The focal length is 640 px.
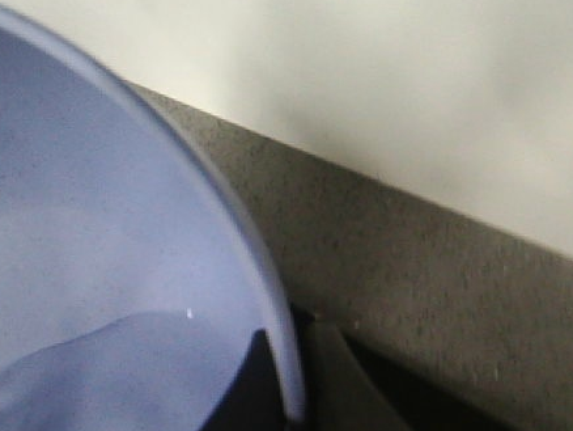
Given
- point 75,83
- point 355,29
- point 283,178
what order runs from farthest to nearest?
point 283,178, point 355,29, point 75,83

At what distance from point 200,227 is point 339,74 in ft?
0.861

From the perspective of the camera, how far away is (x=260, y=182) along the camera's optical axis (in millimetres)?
451

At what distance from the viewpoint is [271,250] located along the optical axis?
0.415m

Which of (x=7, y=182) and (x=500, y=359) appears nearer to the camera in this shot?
(x=7, y=182)

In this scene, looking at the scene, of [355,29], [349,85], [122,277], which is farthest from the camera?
[349,85]

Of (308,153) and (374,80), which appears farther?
(308,153)

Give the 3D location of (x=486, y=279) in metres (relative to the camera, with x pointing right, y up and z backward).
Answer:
(0.116, -0.037, -0.373)

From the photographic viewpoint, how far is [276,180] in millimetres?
450

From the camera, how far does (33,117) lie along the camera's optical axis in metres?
0.133

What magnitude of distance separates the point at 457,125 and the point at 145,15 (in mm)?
230

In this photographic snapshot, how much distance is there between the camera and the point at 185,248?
5.39 inches

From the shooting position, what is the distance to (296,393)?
0.339 feet

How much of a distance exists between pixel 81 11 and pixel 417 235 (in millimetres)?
302

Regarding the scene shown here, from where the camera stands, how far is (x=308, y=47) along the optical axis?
374 millimetres

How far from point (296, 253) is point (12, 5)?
340mm

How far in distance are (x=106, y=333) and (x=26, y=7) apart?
46.6cm

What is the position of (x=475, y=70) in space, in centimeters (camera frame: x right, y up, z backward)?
(9.4, 7.2, -31.5)

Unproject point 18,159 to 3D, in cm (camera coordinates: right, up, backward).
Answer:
(-5.8, 1.2, -14.0)

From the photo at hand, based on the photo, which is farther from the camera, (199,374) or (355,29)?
(355,29)

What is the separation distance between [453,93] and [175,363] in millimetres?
244

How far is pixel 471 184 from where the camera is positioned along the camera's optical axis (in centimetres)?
38.4

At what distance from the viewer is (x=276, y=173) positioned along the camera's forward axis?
453 millimetres
